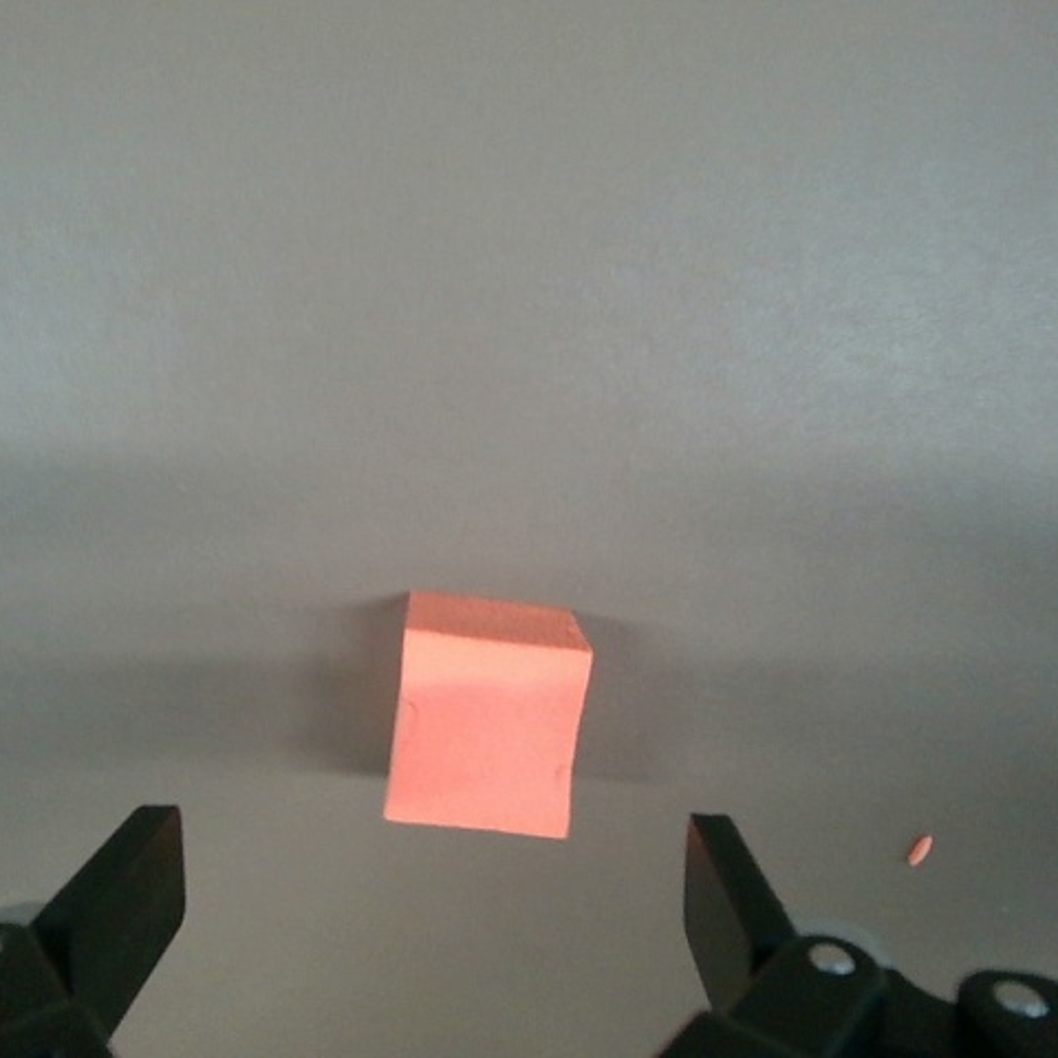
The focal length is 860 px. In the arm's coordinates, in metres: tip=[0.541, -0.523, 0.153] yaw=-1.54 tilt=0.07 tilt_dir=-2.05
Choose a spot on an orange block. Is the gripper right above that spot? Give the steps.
Orange block: pixel (494, 673)
Where the gripper would land: (437, 704)
Offset right in the picture ≈ 0.017 m
Offset up in the picture ≈ 0.009 m
Picture right, in the arm's axes = (cos(yaw), sin(yaw)) = (cos(-1.54), sin(-1.54)) = (0.031, -1.000)
Picture up, in the arm's axes = (-sin(yaw), cos(yaw)) = (1.000, 0.031)
Move = offset right × picture right + offset up × picture up = 0.017 × (0.031, -1.000) + 0.009 × (1.000, 0.031) = (0.010, -0.017) m
Goal = tip + move = (0.541, -0.523) + (0.010, -0.017) = (0.551, -0.540) m
Length of the move = √(0.010² + (-0.017)²) = 0.01972 m
Lined up (within 0.02 m)? 0.01972 < 0.02, so yes
